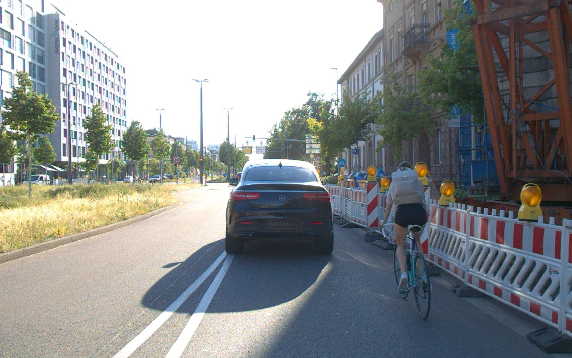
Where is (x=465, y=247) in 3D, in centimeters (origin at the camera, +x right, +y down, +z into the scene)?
(243, 88, 738)

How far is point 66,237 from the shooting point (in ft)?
39.7

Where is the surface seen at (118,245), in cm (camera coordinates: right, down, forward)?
(-343, 131, 1137)

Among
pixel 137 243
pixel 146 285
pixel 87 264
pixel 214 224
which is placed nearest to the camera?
pixel 146 285

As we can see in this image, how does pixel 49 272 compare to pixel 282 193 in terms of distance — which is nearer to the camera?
pixel 49 272

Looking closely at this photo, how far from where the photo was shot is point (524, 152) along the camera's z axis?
1007 cm

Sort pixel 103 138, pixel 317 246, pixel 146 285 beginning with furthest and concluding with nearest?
pixel 103 138 > pixel 317 246 > pixel 146 285

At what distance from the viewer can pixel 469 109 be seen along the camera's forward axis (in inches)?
661

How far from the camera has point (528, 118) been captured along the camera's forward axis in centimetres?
929

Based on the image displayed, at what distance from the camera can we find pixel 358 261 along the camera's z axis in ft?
31.4

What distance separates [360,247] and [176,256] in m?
3.77

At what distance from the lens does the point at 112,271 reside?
849 cm

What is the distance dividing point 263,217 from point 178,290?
241 centimetres

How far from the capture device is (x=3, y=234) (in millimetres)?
11328

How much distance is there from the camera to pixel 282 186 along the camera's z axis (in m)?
9.24

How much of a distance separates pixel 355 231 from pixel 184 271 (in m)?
6.89

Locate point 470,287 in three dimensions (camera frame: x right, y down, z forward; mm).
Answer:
(2335, 1301, 6910)

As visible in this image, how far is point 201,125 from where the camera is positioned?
2636 inches

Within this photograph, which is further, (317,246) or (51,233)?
(51,233)

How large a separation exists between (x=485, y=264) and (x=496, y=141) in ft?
8.85

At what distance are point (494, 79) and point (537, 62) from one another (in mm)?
2341

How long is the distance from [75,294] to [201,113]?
61.2 meters

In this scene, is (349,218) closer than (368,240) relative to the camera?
No
